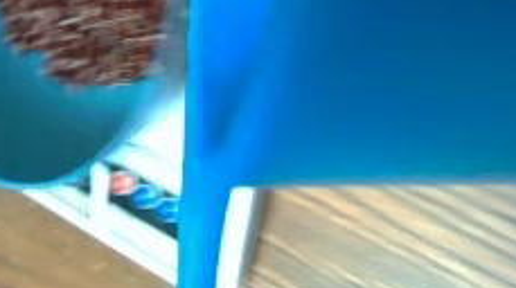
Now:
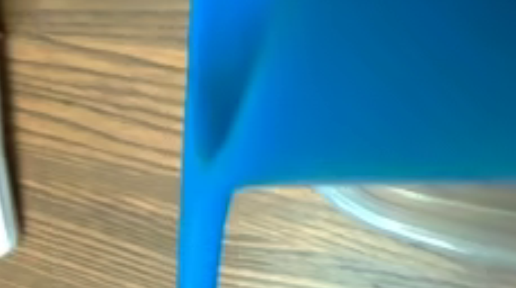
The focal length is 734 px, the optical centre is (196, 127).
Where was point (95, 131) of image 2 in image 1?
[372, 210]
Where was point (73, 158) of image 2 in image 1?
[330, 227]
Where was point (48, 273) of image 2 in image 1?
out of view
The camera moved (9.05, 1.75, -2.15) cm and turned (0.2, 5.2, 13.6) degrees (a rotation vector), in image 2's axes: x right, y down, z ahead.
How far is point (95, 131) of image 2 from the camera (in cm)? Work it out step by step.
Same point in image 1: (372, 210)
Lens distortion: small
Corrected for the turn = (372, 210) rotated by (-0.2, -5.2, -13.6) degrees = (318, 176)
Disparity in x = 318 - 95 = 223 px
Pixels from centre = 318 - 196 = 122 px
Depth = (focal length * move right - pixels from centre * move ahead) / disparity = (734 * 9.05 - 122 * (-2.15)) / 223 = (6642.7 - (-262.3)) / 223 = 6905 / 223 = 31.0 cm
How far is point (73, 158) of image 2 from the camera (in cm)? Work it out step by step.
Same point in image 1: (330, 227)
Lens distortion: small
Corrected for the turn = (330, 227) rotated by (-0.2, -5.2, -13.6) degrees = (282, 202)
Disparity in x = 282 - 73 = 209 px
Pixels from centre = 282 - 196 = 86 px
Depth = (focal length * move right - pixels from centre * move ahead) / disparity = (734 * 9.05 - 86 * (-2.15)) / 209 = (6642.7 - (-184.9)) / 209 = 6827.6 / 209 = 32.7 cm
